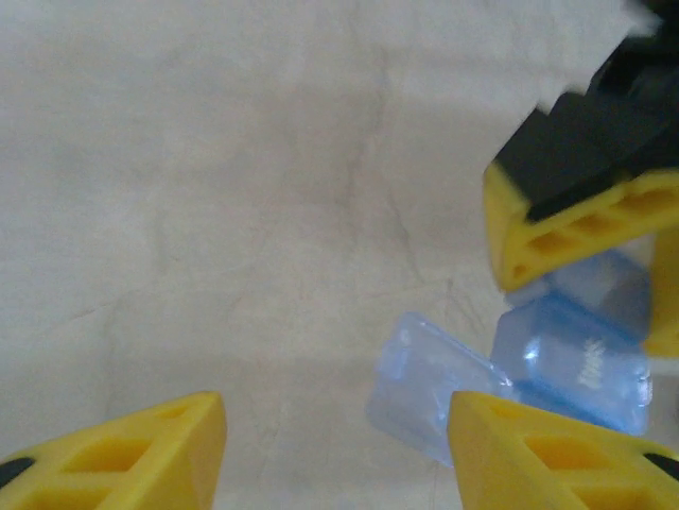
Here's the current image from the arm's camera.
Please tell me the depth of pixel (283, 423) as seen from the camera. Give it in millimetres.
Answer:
around 202 millimetres
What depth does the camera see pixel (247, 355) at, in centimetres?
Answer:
around 21.4 centimetres
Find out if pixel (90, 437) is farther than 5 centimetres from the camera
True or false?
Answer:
true
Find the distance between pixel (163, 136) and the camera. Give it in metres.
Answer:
around 0.267 metres
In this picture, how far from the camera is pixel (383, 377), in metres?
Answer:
around 0.215 metres
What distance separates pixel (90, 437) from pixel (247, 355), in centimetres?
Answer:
around 14.8 centimetres
